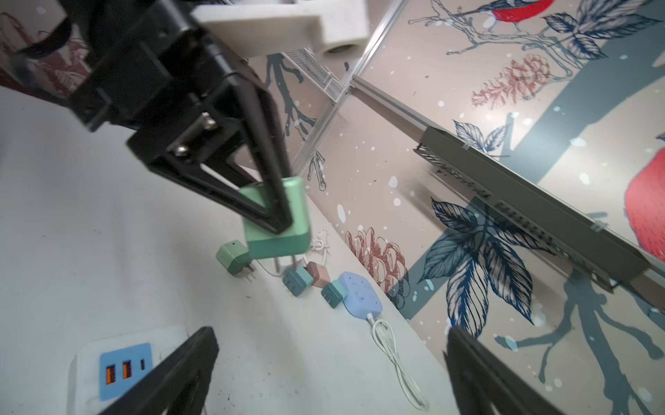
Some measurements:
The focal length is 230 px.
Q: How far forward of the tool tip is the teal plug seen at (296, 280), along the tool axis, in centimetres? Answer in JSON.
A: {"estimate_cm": 25.7}
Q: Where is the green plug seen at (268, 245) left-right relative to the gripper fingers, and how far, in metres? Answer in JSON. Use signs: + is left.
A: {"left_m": 0.039}
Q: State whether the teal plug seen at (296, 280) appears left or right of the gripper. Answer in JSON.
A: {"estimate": "left"}
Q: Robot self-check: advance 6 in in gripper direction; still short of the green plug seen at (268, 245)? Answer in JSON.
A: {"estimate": false}
